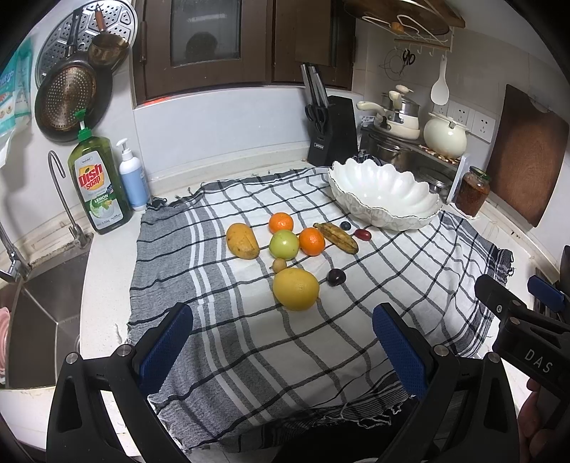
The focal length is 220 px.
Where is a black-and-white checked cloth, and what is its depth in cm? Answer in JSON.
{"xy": [260, 372], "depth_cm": 22.2}
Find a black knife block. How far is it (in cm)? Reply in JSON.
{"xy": [337, 145], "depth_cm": 60.7}
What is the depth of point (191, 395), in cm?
18.8
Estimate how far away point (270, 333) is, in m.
0.261
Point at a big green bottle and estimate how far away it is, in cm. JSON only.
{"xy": [109, 204], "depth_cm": 37.5}
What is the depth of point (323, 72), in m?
0.604
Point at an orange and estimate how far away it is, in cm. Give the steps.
Pixel: (311, 240)
Edges: (301, 231), (321, 251)
Span in pixels = √((321 − 301)² + (251 − 231)²) = 28 px
Real span ≈ 4.6 cm
Depth = focal length × real span / span in pixels = 220 × 4.6 / 28 = 36.1 cm
